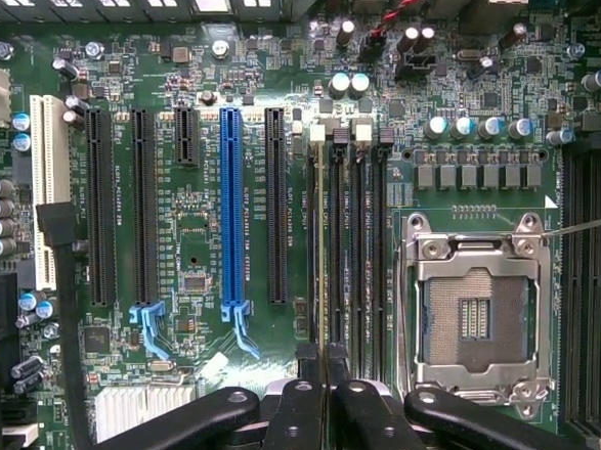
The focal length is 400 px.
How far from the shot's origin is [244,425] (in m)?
0.09

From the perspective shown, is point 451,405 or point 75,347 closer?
point 451,405

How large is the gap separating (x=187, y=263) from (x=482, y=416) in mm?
142

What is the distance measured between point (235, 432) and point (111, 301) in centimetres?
12.2

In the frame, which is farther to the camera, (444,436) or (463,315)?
(463,315)

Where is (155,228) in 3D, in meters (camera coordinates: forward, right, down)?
(0.191, -0.069, 0.002)

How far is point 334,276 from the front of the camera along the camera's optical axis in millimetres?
193

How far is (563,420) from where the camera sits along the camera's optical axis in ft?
0.65

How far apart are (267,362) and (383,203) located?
9.5cm

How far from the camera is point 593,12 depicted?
196 mm

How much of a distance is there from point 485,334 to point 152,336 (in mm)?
160

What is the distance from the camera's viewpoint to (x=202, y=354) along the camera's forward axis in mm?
194

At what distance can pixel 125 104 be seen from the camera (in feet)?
0.62

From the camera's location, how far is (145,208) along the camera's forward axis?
0.605 ft

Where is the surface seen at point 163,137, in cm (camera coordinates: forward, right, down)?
(19.2, -6.5, -4.2)

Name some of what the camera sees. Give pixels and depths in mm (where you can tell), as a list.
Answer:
- ram (320, 246)
- empty processor socket (475, 310): 195 mm

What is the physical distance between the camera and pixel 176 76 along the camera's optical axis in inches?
7.52
